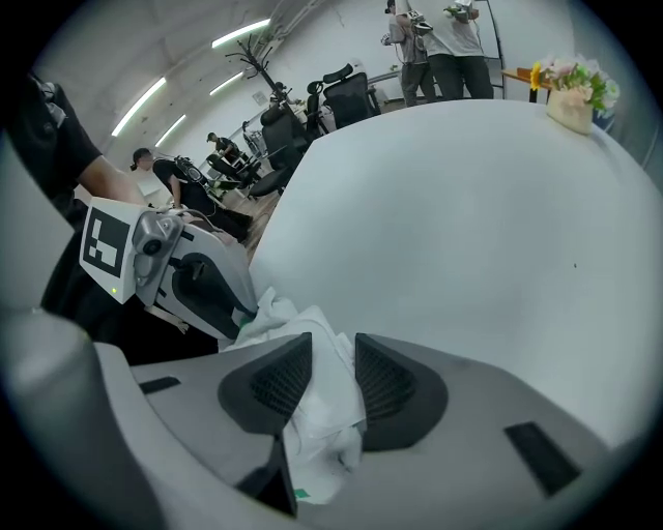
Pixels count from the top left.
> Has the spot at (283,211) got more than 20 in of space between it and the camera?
No
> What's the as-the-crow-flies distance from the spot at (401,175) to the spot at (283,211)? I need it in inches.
Roughly 8.3 in
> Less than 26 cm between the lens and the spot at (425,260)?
Yes
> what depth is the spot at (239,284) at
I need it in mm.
Roughly 148 mm
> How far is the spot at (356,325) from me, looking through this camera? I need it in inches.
Roughly 5.0 in
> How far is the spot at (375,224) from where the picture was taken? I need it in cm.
Roughly 17.4 cm
